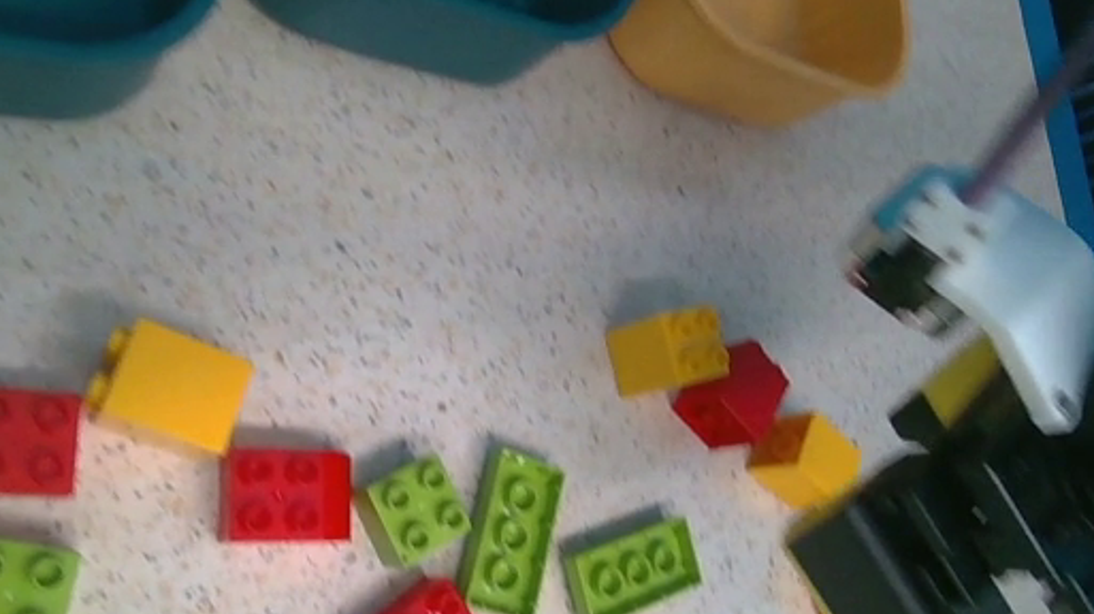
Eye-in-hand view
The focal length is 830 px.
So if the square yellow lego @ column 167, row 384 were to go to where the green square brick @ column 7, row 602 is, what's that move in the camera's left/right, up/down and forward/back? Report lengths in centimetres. left by 3.9 cm, down by 6.2 cm and back by 2.0 cm
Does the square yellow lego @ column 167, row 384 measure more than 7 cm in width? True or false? false
